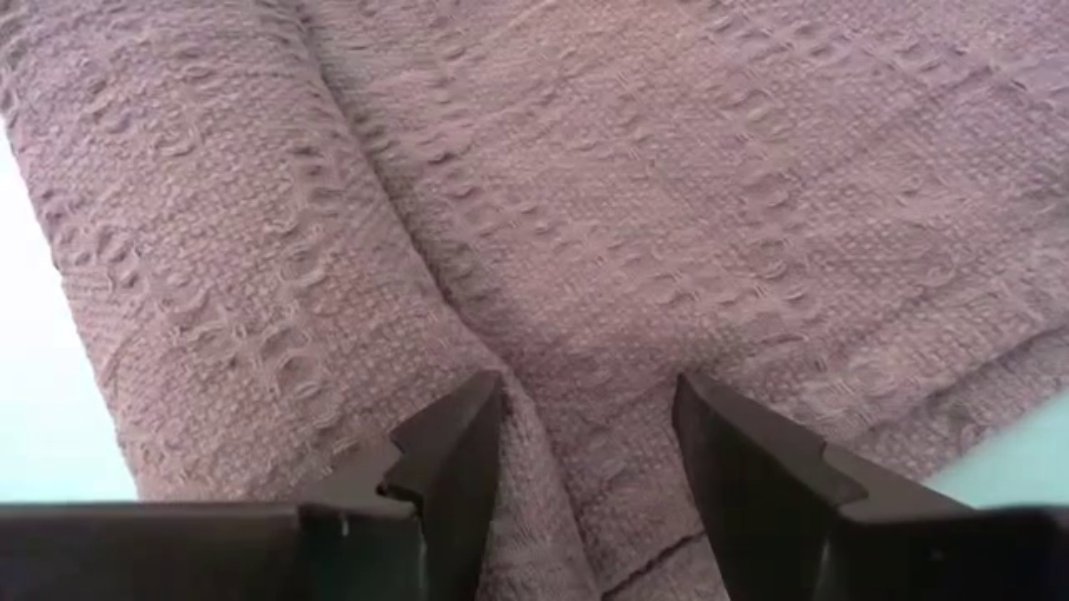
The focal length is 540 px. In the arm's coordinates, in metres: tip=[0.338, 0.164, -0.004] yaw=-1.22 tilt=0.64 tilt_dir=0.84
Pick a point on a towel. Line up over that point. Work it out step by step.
Towel: at (670, 217)
Going straight down, the gripper lands at: (595, 395)
Error right in the image ≈ 0.015 m
Error up in the image ≈ 0.042 m
Image right, in the arm's axes = (cos(yaw), sin(yaw)) = (cos(-1.22), sin(-1.22)) = (0.344, -0.939)
Image up, in the arm's axes = (-sin(yaw), cos(yaw)) = (0.939, 0.344)
Move = error right × image right + error up × image up = 0.015 × (0.344, -0.939) + 0.042 × (0.939, 0.344) = (0.045, 0.000) m
New position = tip + move = (0.338, 0.164) + (0.045, 0.000) = (0.383, 0.164) m
Length of the move = √(0.045² + 0.000²) = 0.045 m
Already lined up (within 0.02 m)? 0.045 ≥ 0.02, so no
